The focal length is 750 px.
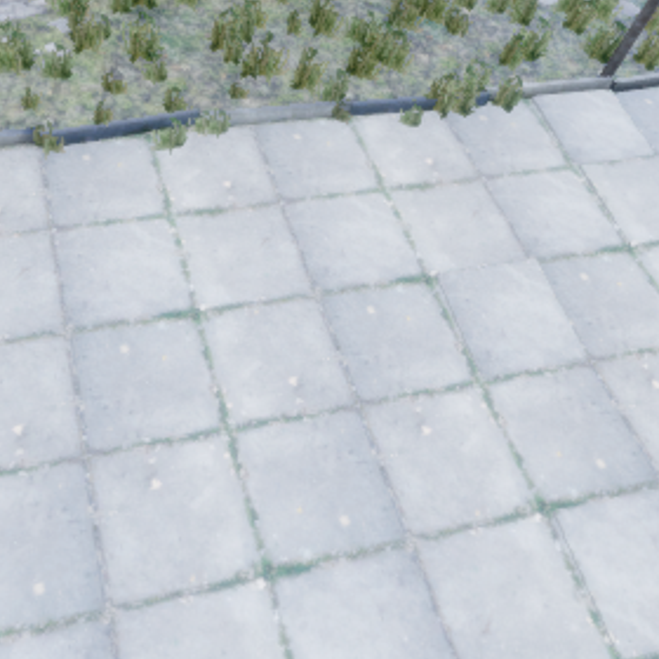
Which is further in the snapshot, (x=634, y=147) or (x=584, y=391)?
(x=634, y=147)

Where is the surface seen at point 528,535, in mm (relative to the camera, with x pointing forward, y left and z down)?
(5505, -1284, 1357)

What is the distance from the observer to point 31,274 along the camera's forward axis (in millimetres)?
5606

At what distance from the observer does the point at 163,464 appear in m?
5.11

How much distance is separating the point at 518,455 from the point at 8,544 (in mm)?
3584

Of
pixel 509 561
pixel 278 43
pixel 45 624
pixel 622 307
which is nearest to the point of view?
pixel 45 624

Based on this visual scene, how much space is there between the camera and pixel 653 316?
6843 mm

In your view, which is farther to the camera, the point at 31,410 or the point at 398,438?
the point at 398,438

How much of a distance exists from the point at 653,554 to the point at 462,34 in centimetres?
561

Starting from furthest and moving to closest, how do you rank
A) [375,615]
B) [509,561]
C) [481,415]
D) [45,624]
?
[481,415]
[509,561]
[375,615]
[45,624]

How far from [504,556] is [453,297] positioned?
2.03m

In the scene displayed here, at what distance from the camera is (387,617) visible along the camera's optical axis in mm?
4973

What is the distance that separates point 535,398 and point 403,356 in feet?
3.38

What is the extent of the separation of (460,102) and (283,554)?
4844 millimetres

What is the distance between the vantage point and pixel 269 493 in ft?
17.0

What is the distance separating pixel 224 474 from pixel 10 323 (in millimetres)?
1950

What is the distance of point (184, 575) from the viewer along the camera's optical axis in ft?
15.7

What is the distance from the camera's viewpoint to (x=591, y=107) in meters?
8.18

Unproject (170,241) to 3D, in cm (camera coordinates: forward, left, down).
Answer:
(610, 134, -75)

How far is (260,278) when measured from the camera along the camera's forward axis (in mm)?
6113

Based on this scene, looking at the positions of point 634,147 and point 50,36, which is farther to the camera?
point 634,147

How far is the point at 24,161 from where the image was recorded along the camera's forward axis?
6198 mm

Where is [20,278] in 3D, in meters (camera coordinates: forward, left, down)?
(5.56, 2.42, -0.40)
